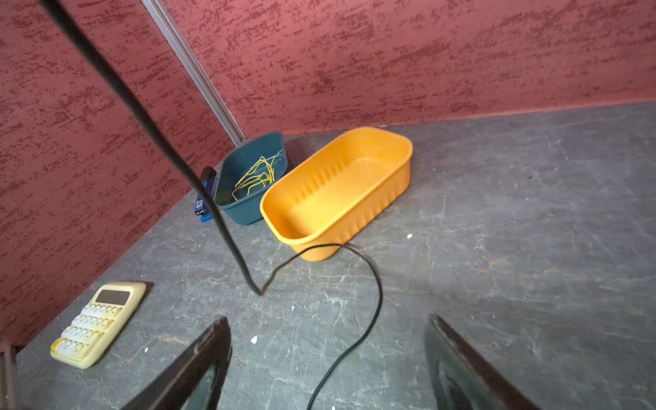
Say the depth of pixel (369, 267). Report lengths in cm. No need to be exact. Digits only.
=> 31
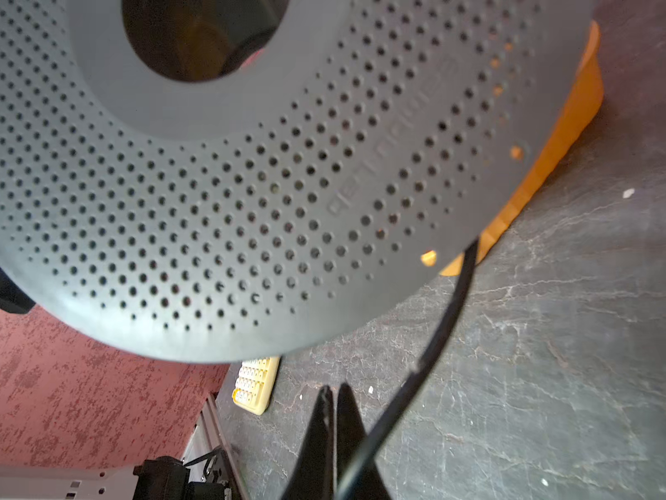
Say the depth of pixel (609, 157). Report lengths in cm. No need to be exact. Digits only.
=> 23
